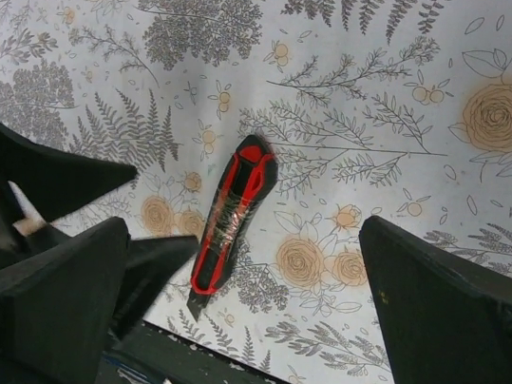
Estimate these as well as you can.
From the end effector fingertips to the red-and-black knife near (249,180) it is 17.0 centimetres.
